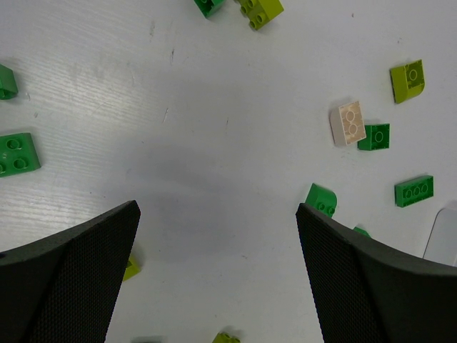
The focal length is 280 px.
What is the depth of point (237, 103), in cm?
29.6
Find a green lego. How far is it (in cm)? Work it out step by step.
Location: (408, 80)
Opposite edges: (405, 64), (411, 97)
Size in the image = √((411 − 405)² + (97 − 64)²) = 34 px
True size ≈ 4.1 cm
Distance = focal length × true size / size in the image = 280 × 4.1 / 34 = 33.8 cm
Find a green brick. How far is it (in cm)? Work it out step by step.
Location: (18, 153)
Opposite edges: (14, 134), (20, 173)
Size in the image = √((20 − 14)² + (173 − 134)²) = 39 px
True size ≈ 3.1 cm
Distance = focal length × true size / size in the image = 280 × 3.1 / 39 = 22.3 cm
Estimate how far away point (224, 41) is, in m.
0.28
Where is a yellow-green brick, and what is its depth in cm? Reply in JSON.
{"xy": [260, 12], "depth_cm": 26.6}
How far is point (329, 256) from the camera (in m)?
0.10
